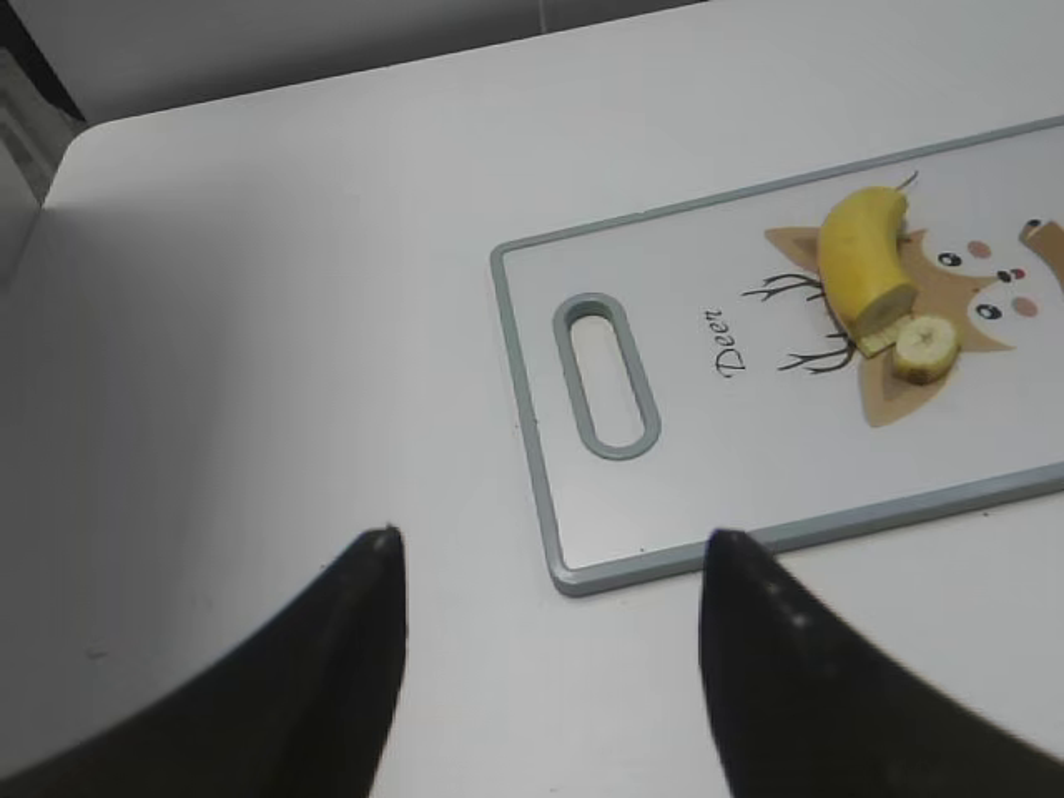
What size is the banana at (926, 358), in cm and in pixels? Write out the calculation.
Physical size ~ 3.2 cm
Edges: (926, 316), (926, 383)
Size in pixels = 383 - 316 = 67 px
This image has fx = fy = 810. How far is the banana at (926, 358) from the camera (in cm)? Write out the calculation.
Depth = focal length * physical size / size in pixels = 810 * 3.2 / 67 = 38.7 cm
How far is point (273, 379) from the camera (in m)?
0.440
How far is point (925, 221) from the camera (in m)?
0.442
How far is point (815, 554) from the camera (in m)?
0.343
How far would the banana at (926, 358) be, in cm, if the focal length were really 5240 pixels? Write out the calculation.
Depth = focal length * physical size / size in pixels = 5240 * 3.2 / 67 = 250.3 cm
